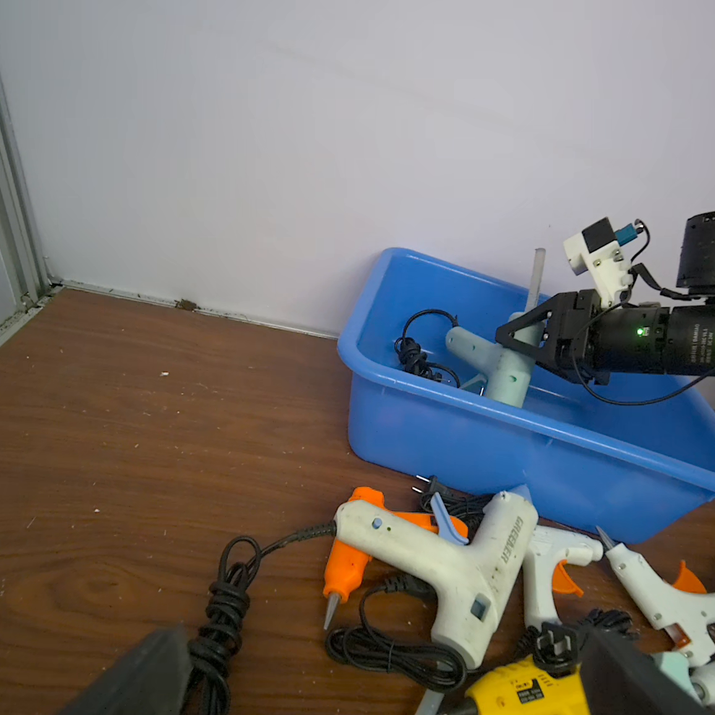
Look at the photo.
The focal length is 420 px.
Prompt: Panning a tight window horizontally from the orange glue gun at x=347, y=560 toward the big white glue gun at x=471, y=573: is that a pan to the left or right? Return JSON.
Response: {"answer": "right"}

Prompt: Would taping a card over the left half of the image leave the orange trigger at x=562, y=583 mostly uncovered? Return JSON.
Response: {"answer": "yes"}

Prompt: Would the orange trigger survive a crop that discards everything to the right of the gripper? Return JSON.
Response: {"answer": "no"}

Prompt: Which way should the camera turn, right or left, for the storage box at x=616, y=467 to leave the frame before whatever is at the centre of the current view does? Return JSON.
Response: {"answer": "left"}

Prompt: Hauling the orange glue gun at x=347, y=560 over to the big white glue gun at x=471, y=573, which side of the orange glue gun at x=347, y=560 is the leading side, left or right? Return JSON.
Response: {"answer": "right"}

